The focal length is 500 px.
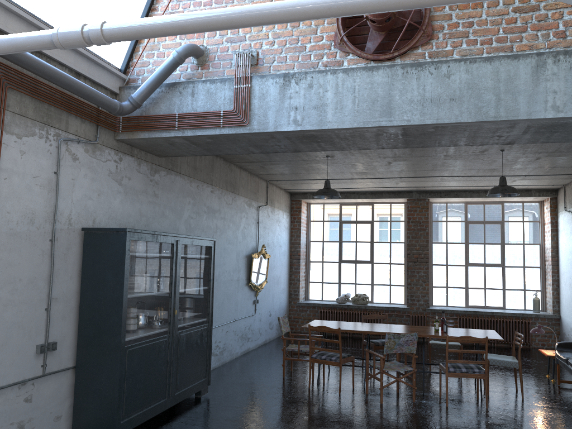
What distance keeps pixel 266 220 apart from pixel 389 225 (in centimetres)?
406

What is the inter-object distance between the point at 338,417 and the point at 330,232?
333 inches

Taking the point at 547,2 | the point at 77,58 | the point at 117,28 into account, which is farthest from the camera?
the point at 77,58

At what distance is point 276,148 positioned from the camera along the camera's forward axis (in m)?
6.42

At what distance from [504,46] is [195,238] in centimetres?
446

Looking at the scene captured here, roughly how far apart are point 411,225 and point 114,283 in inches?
371

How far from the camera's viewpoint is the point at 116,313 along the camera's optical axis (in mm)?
5273

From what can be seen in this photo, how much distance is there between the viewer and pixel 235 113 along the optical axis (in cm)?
566

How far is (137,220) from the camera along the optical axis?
21.7ft

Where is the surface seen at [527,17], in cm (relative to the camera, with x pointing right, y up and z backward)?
(245, 201, -503)

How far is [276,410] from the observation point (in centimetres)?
656

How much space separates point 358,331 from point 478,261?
266 inches

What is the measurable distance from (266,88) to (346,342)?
326 inches

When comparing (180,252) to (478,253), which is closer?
(180,252)

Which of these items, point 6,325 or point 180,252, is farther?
point 180,252

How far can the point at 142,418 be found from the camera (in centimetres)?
565

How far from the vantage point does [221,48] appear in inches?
234

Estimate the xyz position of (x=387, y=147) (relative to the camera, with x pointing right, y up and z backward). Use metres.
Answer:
(1.26, 0.84, -6.17)

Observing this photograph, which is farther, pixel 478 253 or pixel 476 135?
pixel 478 253

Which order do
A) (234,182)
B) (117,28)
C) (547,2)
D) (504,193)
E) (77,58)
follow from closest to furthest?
1. (117,28)
2. (547,2)
3. (77,58)
4. (504,193)
5. (234,182)

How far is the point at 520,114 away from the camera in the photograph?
191 inches

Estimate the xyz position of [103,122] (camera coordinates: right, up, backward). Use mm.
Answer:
(-2154, 1085, -5850)

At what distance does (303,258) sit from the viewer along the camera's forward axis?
46.6 feet
